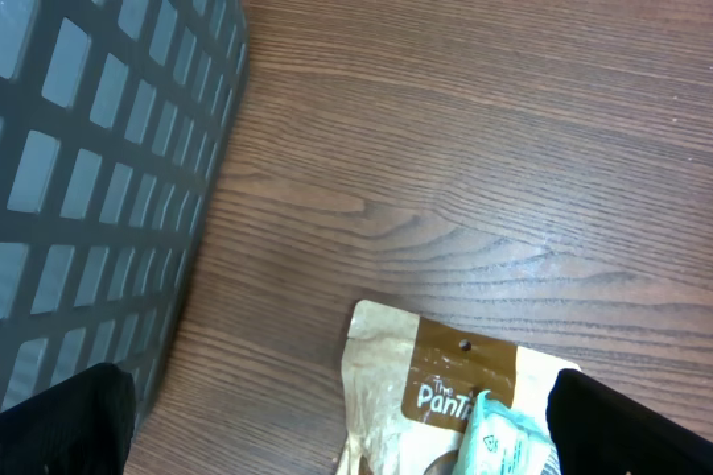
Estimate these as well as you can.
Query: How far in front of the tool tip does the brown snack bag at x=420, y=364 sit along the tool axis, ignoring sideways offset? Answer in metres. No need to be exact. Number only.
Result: 0.14
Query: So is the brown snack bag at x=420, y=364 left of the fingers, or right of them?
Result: right
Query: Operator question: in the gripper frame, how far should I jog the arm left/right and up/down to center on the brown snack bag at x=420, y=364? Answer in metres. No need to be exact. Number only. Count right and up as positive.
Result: 0.05, -0.12
